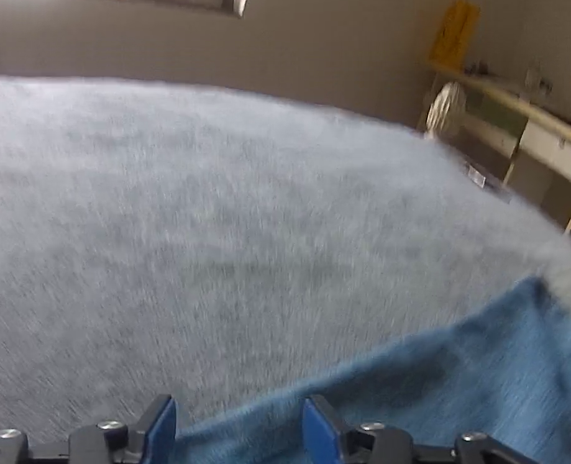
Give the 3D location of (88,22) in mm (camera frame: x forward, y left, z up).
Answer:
(1202, 565, 650)

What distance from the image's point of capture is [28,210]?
0.300 m

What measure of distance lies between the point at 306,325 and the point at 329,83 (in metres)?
1.432

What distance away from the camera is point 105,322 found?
0.228 m

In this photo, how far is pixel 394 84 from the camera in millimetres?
1667

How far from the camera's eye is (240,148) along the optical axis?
537 millimetres

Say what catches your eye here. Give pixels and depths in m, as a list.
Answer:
- bed [111, 245]: 0.291 m

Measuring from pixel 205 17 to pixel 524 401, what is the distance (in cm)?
138.8

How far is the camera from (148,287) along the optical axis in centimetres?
26.4

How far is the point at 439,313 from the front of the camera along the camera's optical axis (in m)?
0.338

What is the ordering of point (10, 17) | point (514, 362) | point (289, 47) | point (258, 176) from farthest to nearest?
point (289, 47)
point (10, 17)
point (258, 176)
point (514, 362)

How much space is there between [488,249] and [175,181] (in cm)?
34.7

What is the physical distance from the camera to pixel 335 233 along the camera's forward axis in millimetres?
403

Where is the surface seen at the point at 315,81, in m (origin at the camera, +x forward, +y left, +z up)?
(1.559, -0.113, 0.526)

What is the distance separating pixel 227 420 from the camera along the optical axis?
183 mm

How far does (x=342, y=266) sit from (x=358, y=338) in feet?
0.280

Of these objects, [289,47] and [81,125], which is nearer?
[81,125]

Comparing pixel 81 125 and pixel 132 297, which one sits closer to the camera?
pixel 132 297
